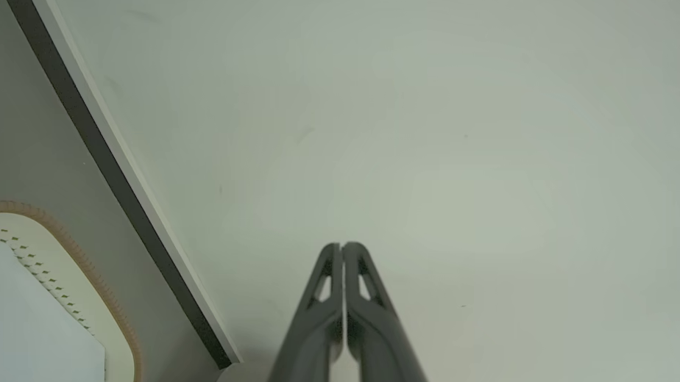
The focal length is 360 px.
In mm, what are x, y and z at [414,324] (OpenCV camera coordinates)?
(158, 282, 737)

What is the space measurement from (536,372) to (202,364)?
2.523ft

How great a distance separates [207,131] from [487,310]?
62.2cm

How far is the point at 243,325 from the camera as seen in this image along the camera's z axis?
785 mm

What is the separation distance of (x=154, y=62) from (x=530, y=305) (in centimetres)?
78.3

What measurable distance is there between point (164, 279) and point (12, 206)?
0.44 meters

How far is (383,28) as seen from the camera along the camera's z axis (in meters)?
0.49

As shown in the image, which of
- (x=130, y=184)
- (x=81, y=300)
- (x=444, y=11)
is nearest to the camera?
(x=81, y=300)

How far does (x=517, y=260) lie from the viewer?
64.5 centimetres

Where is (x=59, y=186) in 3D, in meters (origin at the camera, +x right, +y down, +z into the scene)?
(-0.430, -0.007, 0.536)

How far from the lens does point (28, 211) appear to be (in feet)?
1.11

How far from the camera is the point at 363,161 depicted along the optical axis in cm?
58.3

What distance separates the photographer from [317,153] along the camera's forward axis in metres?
0.58

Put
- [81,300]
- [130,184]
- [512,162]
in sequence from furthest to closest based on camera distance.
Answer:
[130,184] → [512,162] → [81,300]

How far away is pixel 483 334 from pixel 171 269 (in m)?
0.67

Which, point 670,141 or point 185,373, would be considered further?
point 185,373

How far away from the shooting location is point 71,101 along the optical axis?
56.5 cm

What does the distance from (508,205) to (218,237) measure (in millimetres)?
518

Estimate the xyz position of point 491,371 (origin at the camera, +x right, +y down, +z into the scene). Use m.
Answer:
(0.350, 0.415, 0.790)

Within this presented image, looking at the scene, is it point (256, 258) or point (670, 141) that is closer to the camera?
point (670, 141)

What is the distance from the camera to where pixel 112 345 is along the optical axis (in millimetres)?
436

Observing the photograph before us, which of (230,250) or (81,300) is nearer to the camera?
(81,300)

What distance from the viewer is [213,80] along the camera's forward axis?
54.2cm
